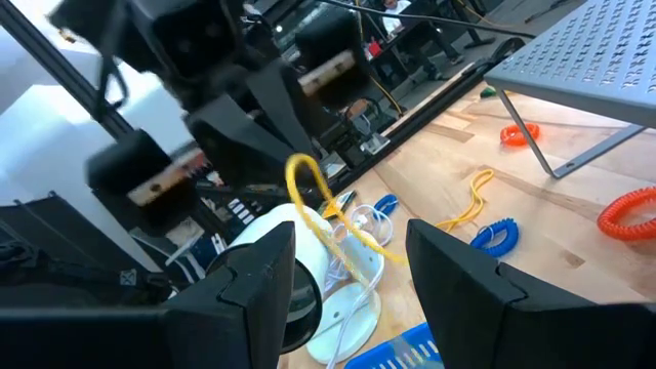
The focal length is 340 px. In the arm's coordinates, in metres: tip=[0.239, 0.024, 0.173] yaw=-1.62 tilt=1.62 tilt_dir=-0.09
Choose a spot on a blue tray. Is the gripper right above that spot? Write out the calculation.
Blue tray: pixel (415, 352)
Where the gripper would land: below the image
Offset right in the image ≈ -0.050 m
Offset up in the image ≈ 0.101 m
Image right, in the arm's axes = (cos(yaw), sin(yaw)) = (cos(-1.62), sin(-1.62)) = (-0.049, -0.999)
Image up, in the arm's axes = (-sin(yaw), cos(yaw)) = (0.999, -0.049)
Move = offset right × image right + offset up × image up = -0.050 × (-0.049, -0.999) + 0.101 × (0.999, -0.049) = (0.103, 0.045) m
Target = tip + move = (0.239, 0.024) + (0.103, 0.045) = (0.342, 0.069) m
Length of the move = √(0.103² + 0.045²) = 0.112 m
Lined up (within 0.02 m)? 0.112 ≥ 0.02, so no
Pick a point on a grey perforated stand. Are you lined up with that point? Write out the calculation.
Grey perforated stand: pixel (584, 68)
Where the gripper would land: below the image
Offset right in the image ≈ 0.157 m
Offset up in the image ≈ 0.128 m
Image right, in the arm's axes = (cos(yaw), sin(yaw)) = (cos(-1.62), sin(-1.62)) = (-0.049, -0.999)
Image up, in the arm's axes = (-sin(yaw), cos(yaw)) = (0.999, -0.049)
Move = offset right × image right + offset up × image up = 0.157 × (-0.049, -0.999) + 0.128 × (0.999, -0.049) = (0.120, -0.163) m
Target = tip + move = (0.239, 0.024) + (0.120, -0.163) = (0.359, -0.139) m
Length of the move = √(0.120² + (-0.163)²) = 0.202 m
Lined up (within 0.02 m)? 0.202 ≥ 0.02, so no
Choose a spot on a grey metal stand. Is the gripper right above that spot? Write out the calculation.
Grey metal stand: pixel (620, 136)
Where the gripper would land: below the image
Offset right in the image ≈ 0.217 m
Offset up in the image ≈ 0.236 m
Image right, in the arm's axes = (cos(yaw), sin(yaw)) = (cos(-1.62), sin(-1.62)) = (-0.049, -0.999)
Image up, in the arm's axes = (-sin(yaw), cos(yaw)) = (0.999, -0.049)
Move = offset right × image right + offset up × image up = 0.217 × (-0.049, -0.999) + 0.236 × (0.999, -0.049) = (0.225, -0.228) m
Target = tip + move = (0.239, 0.024) + (0.225, -0.228) = (0.464, -0.204) m
Length of the move = √(0.225² + (-0.228)²) = 0.320 m
Lined up (within 0.02 m)? 0.320 ≥ 0.02, so no
